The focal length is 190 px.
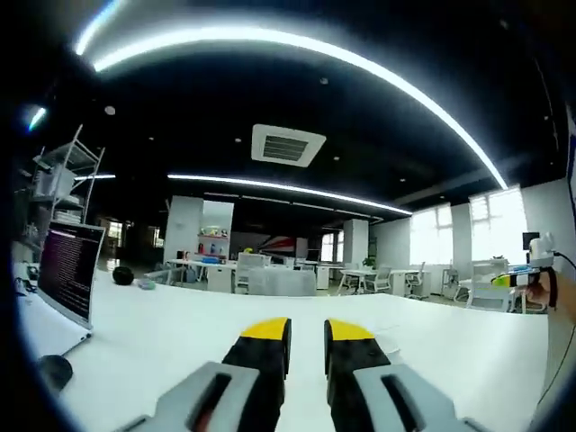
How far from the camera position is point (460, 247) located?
11.906 feet

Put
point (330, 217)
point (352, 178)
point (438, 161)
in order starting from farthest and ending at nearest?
point (330, 217), point (352, 178), point (438, 161)

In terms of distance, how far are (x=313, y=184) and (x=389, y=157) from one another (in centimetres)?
175.1

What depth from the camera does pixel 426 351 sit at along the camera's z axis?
33.7 centimetres

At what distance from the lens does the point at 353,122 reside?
2051 mm

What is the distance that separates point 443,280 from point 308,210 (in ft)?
14.532

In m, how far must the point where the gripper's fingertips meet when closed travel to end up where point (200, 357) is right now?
0.342

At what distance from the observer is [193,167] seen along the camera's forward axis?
3162mm

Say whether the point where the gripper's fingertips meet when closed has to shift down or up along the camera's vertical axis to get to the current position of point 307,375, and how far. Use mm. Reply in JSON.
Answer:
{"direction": "down", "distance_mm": 223}

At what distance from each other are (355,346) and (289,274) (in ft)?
3.876

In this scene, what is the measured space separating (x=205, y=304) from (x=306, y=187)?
377.5 centimetres

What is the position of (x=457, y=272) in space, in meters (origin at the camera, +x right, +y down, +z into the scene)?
(3.777, 0.939, 3.418)

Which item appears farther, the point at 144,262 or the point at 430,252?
the point at 430,252

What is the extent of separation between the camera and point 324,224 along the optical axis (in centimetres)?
594.2

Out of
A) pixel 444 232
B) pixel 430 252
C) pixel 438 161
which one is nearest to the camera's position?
pixel 438 161

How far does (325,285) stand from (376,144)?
4.241m

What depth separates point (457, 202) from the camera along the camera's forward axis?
379.8 cm

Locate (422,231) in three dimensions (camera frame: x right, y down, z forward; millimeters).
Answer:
(3665, -58, 4984)

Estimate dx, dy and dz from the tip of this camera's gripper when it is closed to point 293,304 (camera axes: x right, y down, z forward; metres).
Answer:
(-0.040, 0.293, 0.751)

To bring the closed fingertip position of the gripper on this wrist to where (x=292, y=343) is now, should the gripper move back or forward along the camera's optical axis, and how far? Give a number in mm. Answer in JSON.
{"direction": "forward", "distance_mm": 321}

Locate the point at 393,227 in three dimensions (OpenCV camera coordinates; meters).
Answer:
(3.152, -0.221, 6.047)

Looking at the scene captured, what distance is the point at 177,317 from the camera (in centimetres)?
47.7

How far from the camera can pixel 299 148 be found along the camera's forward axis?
2463 millimetres

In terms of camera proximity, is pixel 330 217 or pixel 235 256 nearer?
pixel 235 256

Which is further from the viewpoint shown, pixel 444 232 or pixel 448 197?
pixel 444 232

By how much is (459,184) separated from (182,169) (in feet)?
19.098

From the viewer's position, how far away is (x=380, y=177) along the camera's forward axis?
3466mm
